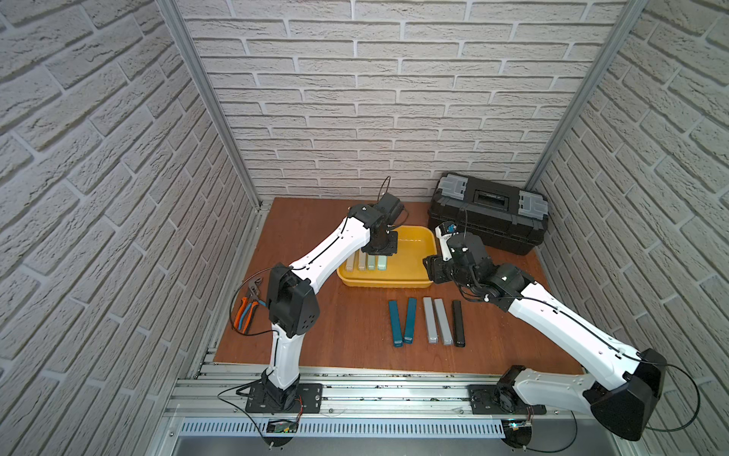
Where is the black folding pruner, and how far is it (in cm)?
(457, 305), 90.1 cm
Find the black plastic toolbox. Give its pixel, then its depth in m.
(512, 219), 0.957 m
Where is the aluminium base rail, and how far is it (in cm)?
(219, 400), 67.9 cm
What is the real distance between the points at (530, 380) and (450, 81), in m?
0.851
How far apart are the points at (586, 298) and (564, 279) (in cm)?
11.7
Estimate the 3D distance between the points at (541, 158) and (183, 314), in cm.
133.8
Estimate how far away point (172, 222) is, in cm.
74.1
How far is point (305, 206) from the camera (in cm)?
123.1
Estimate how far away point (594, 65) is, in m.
0.816
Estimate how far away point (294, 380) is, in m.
0.655
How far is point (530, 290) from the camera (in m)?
0.501
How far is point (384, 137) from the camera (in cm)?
102.6
